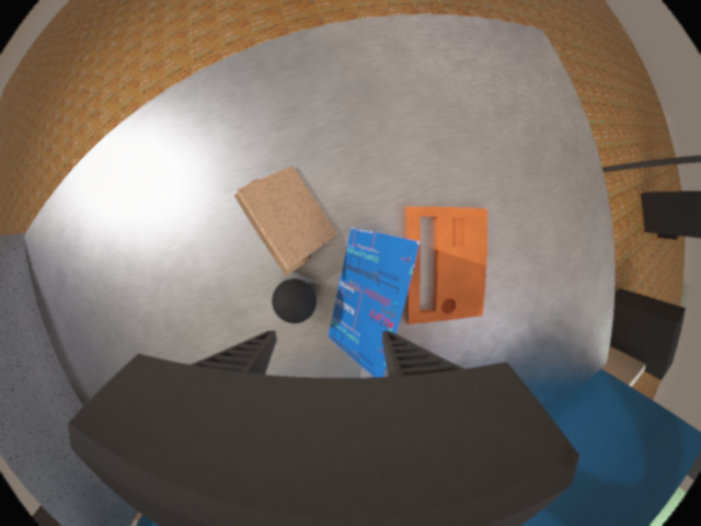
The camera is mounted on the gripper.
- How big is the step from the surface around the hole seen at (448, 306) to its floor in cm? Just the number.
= 1.1
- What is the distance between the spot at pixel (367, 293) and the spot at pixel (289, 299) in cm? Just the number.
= 8.9
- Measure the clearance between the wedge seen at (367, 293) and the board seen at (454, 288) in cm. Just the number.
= 1.4
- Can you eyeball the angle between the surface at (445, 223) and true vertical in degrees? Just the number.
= 90
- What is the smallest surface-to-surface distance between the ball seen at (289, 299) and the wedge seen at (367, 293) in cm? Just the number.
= 3.1
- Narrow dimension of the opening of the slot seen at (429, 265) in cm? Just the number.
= 2.5
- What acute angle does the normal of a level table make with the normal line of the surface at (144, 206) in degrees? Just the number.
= 0
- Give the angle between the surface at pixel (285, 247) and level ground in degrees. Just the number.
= 37
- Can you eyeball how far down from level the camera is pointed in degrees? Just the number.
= 81
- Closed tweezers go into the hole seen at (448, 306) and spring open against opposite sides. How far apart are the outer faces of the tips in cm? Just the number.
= 2.3
